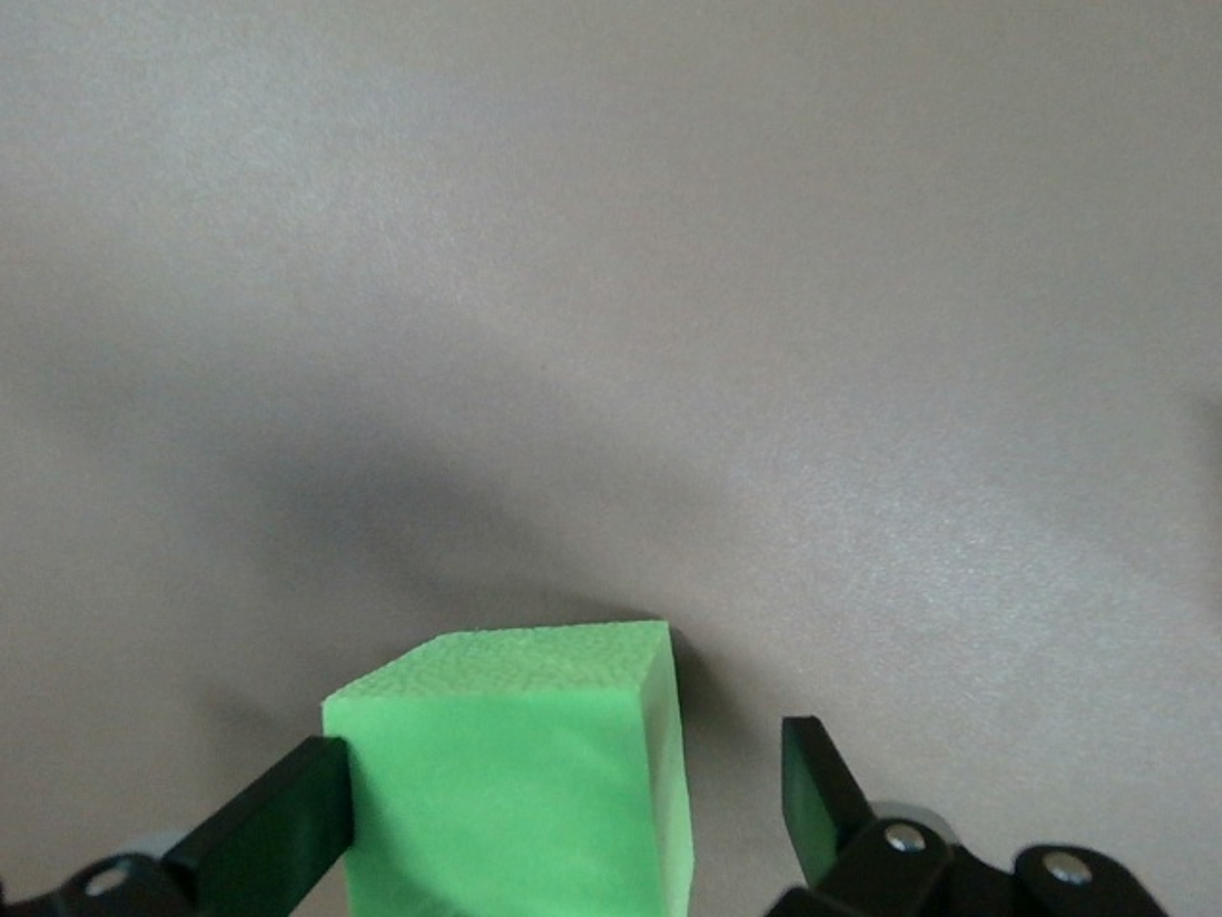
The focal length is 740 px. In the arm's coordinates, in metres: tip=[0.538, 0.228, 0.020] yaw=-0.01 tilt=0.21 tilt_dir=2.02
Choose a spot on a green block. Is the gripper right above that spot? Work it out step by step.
Green block: pixel (506, 784)
Going straight down, the gripper lands at: (567, 730)
Error right in the picture ≈ -0.005 m
Error up in the picture ≈ 0.000 m
Picture right, in the arm's axes = (cos(yaw), sin(yaw)) = (cos(-0.01), sin(-0.01)) = (1.000, -0.010)
Picture up, in the arm's axes = (-sin(yaw), cos(yaw)) = (0.010, 1.000)
Move = error right × picture right + error up × picture up = -0.005 × (1.000, -0.010) + 0.000 × (0.010, 1.000) = (-0.005, 0.000) m
Goal = tip + move = (0.538, 0.228) + (-0.005, 0.000) = (0.533, 0.228) m
Distance to move = √((-0.005)² + 0.000²) = 0.005 m
Lined up (within 0.02 m)? 0.005 < 0.02, so yes
